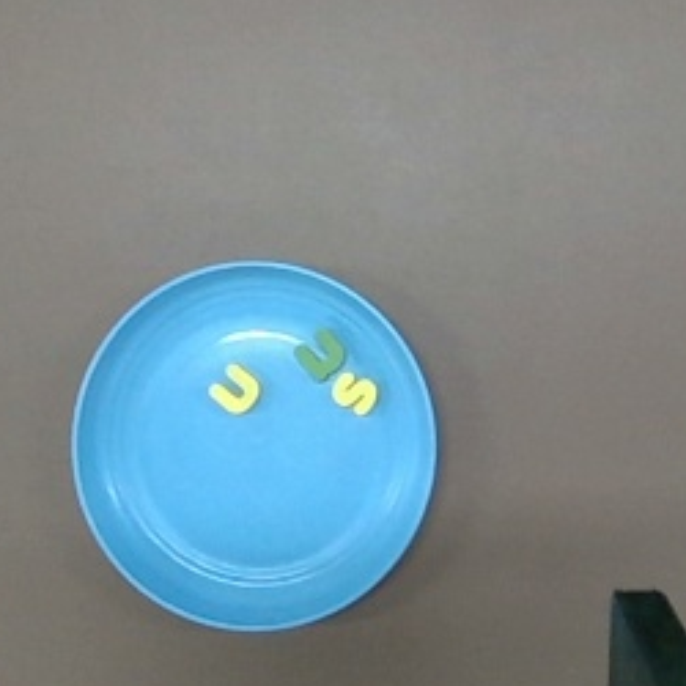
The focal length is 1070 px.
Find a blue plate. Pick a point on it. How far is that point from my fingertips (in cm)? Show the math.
Where the fingertips would meet: pixel (301, 612), depth ≈ 16.4 cm
Blue plate: pixel (253, 423), depth ≈ 59.2 cm
Forward = object depth - fingertip depth = 59.2 - 16.4 = 42.8 cm
Right of the fingertips ≈ -5.3 cm
Down from the fingertips ≈ 5.7 cm
Total distance = √(forward² + right² + down²) = √(42.8² + (-5.3)² + 5.7²) = 43.5 cm
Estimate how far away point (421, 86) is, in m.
0.608
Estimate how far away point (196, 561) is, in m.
0.584
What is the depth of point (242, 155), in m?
0.610
